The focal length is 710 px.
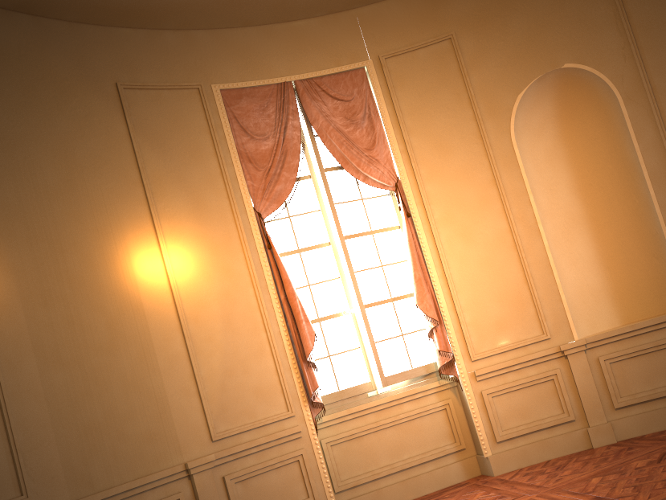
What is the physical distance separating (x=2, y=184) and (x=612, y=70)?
464 cm

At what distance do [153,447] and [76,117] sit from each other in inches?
95.6

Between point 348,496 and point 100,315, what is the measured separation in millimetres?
2450

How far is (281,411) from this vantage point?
5.54 m

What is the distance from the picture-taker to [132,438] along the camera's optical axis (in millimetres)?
4852

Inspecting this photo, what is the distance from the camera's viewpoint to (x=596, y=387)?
5718mm

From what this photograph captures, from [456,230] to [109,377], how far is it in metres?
3.03

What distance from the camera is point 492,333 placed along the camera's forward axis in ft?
19.5

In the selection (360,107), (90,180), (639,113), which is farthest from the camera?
(360,107)

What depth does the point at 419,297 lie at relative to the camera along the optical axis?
19.6 feet

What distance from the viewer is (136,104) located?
5753 millimetres

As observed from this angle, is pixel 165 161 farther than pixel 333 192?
No

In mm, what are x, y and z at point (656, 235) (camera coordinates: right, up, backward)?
(2717, 131, -5800)

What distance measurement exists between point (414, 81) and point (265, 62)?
130 cm

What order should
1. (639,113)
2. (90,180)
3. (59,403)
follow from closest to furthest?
(59,403), (90,180), (639,113)

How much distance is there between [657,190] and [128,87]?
425 cm

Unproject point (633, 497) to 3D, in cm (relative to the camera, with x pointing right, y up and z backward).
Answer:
(173, -142, -389)

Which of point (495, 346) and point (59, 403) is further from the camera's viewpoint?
point (495, 346)

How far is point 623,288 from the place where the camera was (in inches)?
241

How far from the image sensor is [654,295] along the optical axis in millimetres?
5945

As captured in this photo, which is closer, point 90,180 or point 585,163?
point 90,180

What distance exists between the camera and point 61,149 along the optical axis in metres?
5.24

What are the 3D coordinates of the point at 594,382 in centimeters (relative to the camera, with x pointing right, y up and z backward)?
(218, -110, -573)
